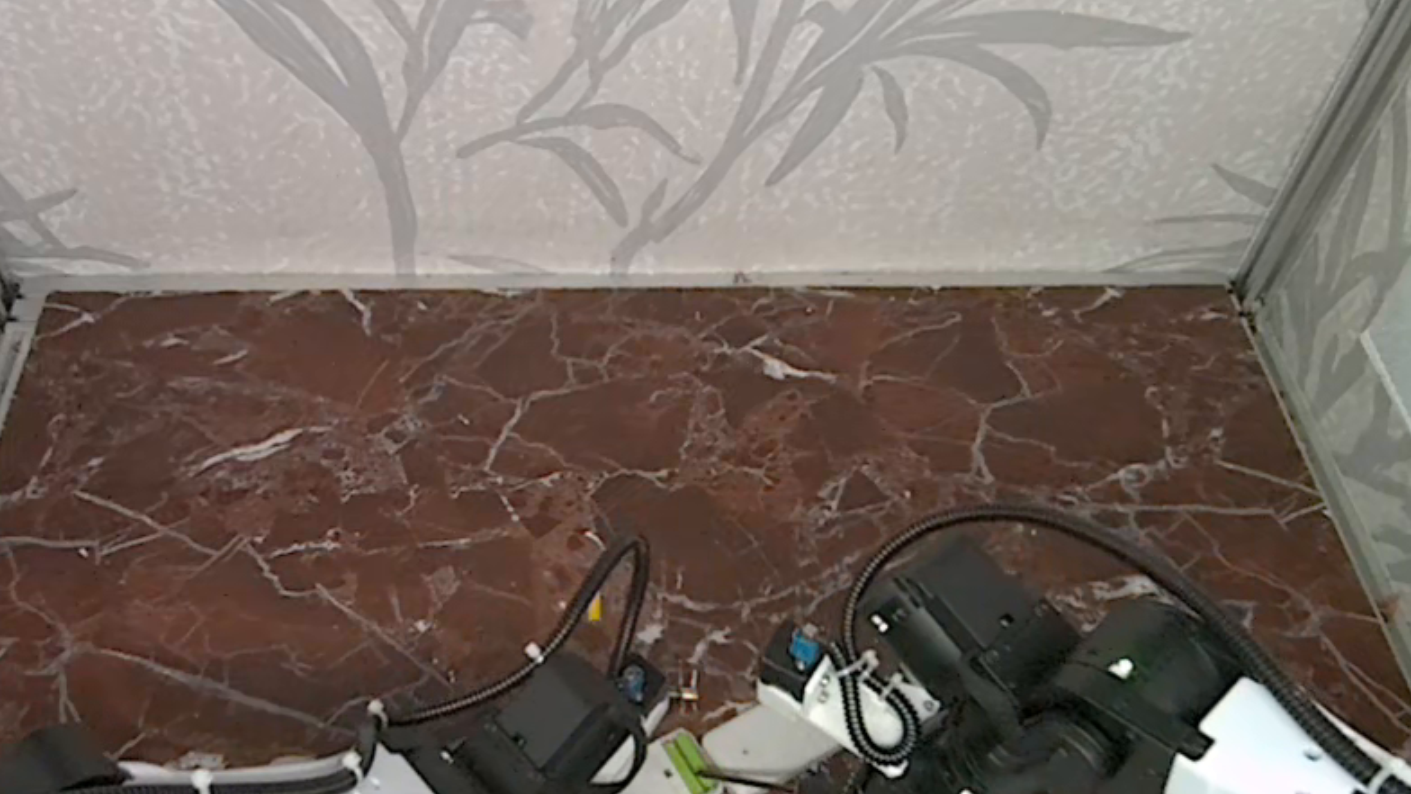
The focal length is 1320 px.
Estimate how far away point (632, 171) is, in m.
1.199
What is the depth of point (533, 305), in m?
1.237
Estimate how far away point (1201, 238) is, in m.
1.266
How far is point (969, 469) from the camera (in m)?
1.120
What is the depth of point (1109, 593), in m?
1.042
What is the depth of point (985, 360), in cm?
119.9
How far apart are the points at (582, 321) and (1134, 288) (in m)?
0.531
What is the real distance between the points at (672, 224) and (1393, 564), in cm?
68.0
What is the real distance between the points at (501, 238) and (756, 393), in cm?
28.6
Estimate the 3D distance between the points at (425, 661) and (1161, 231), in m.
0.804
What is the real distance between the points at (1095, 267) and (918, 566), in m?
0.793
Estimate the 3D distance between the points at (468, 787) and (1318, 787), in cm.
38.5
